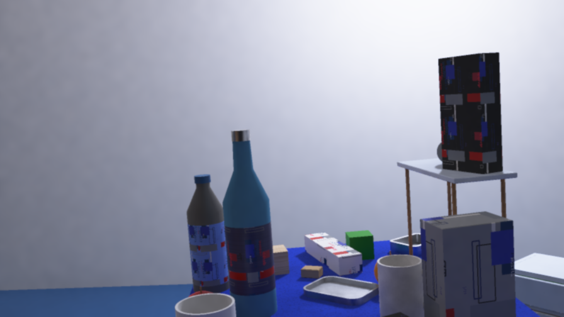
The estimated depth of the bottle @ (207, 239) from the camera is 105.4 cm.
Between the box @ (333, 253) and the point at (228, 302), the greater distance from the camera belongs to the box @ (333, 253).
With the tray @ (341, 290) set to zero depth, the block @ (361, 243) sits at 18.2 cm.
